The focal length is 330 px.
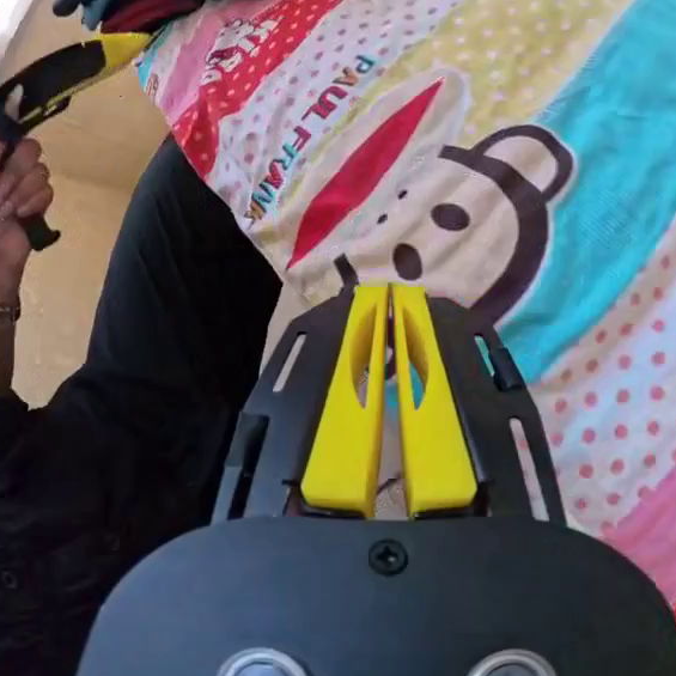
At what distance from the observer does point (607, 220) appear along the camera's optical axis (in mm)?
141

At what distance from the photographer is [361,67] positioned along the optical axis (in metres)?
0.196

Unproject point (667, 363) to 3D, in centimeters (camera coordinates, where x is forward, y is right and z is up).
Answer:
(13.0, 18.4, -2.1)

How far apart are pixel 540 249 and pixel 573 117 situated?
8.9 cm

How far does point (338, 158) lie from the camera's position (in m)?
0.211

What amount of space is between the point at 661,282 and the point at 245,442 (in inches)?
8.53

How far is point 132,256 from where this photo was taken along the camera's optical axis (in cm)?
34.5

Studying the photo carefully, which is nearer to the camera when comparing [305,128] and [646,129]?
[646,129]

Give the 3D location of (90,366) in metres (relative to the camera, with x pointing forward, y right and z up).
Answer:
(0.354, -0.304, -0.042)

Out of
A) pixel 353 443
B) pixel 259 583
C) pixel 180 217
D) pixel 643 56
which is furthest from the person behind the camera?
pixel 180 217

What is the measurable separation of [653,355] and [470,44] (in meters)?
0.237

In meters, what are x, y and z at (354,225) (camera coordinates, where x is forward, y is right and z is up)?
(0.214, 0.010, 0.074)

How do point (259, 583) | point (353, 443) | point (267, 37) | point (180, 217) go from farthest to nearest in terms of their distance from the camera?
point (180, 217)
point (267, 37)
point (353, 443)
point (259, 583)

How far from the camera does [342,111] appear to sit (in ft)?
0.674

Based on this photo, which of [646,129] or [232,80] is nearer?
[646,129]

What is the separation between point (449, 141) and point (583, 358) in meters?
0.156

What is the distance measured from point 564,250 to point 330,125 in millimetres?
180

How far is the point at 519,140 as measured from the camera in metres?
0.158

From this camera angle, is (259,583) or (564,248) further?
(564,248)

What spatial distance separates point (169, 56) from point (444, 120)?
432 mm

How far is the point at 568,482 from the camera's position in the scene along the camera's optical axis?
6.21 inches

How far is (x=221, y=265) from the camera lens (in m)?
0.360

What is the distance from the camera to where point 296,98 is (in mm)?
221
